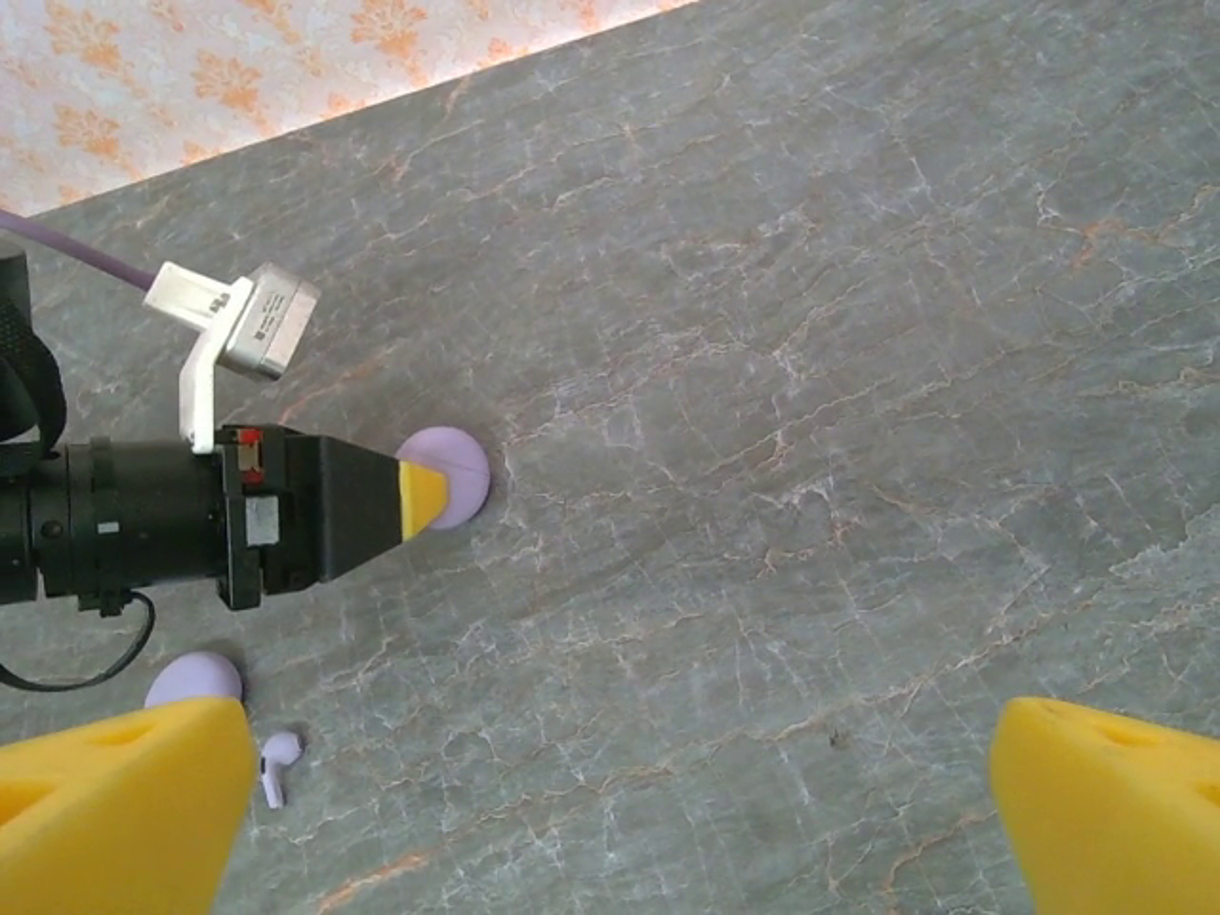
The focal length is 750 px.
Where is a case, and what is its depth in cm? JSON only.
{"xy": [458, 466], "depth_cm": 36.8}
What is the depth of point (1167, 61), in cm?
36.9
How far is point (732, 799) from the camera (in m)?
0.28
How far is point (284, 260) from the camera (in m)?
0.52
